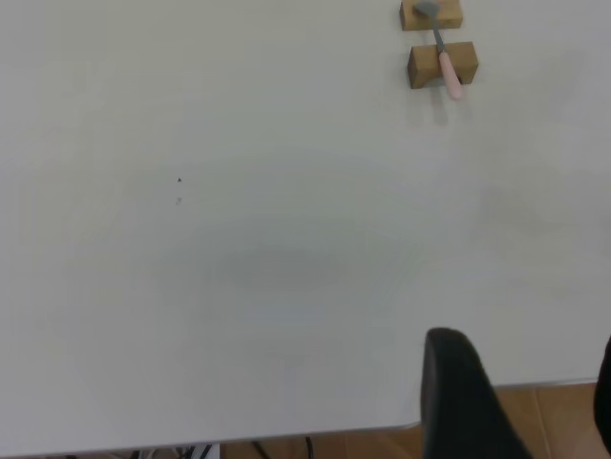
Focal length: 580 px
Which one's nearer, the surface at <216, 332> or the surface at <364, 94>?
surface at <216, 332>

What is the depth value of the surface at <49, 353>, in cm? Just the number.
47.6

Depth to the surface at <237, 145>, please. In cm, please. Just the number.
55.9

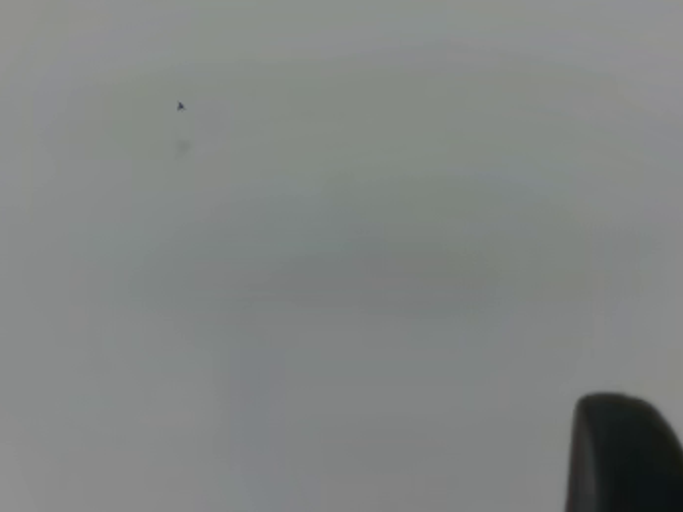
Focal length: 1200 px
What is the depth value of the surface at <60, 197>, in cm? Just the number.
54.2

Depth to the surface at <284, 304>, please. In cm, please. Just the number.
51.1

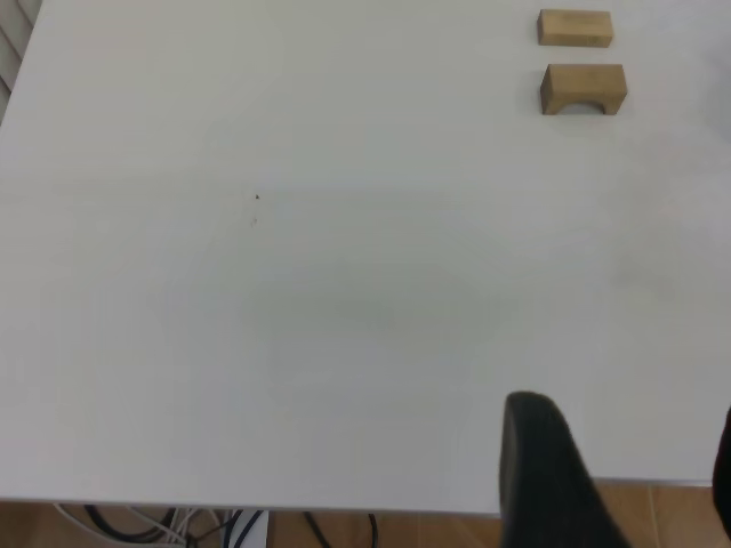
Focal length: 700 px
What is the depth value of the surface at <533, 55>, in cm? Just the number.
61.0

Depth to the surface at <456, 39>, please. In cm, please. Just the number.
61.8

